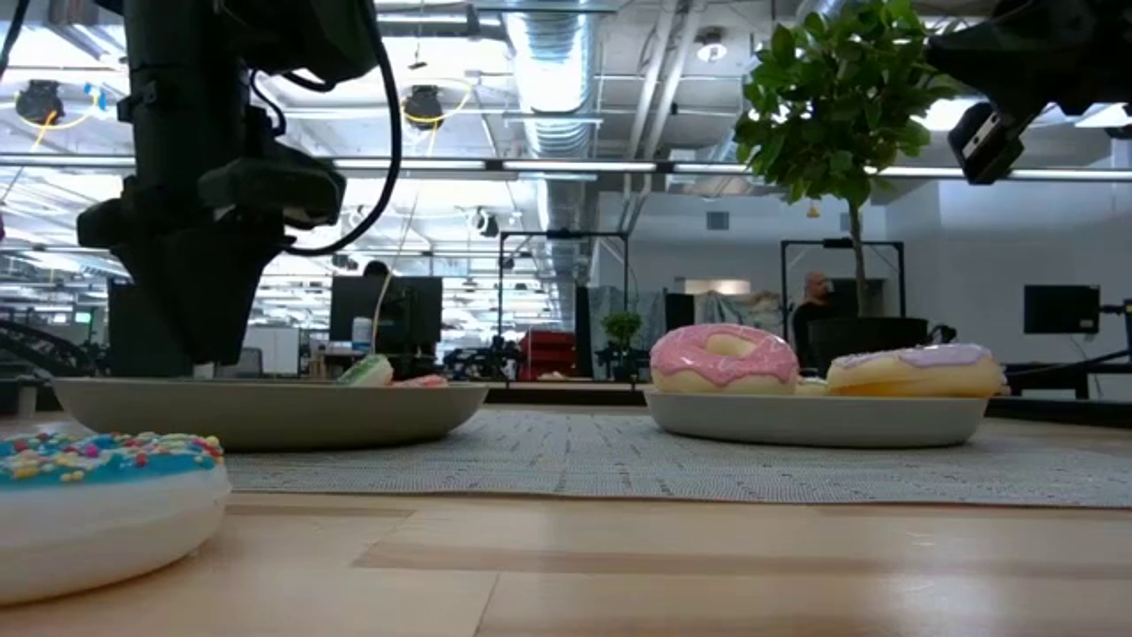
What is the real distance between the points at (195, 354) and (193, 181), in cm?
11.4
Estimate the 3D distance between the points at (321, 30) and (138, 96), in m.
0.11
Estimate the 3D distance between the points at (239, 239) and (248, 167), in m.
0.05
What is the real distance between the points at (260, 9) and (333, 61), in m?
0.04
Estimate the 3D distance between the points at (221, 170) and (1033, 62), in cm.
44.3
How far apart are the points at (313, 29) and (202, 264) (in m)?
0.13
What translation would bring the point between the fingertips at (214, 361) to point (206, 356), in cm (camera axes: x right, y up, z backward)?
-1.1, 0.2, -0.9
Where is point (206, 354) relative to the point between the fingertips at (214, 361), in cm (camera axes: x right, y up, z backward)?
-1.1, 0.4, -0.9
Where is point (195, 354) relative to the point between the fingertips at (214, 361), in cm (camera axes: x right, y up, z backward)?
-1.4, 0.4, -0.4
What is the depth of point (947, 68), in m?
0.36
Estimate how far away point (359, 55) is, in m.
0.31
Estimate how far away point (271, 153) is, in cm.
33.3
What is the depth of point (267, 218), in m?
0.31
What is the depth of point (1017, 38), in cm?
34.5
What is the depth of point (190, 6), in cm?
30.0
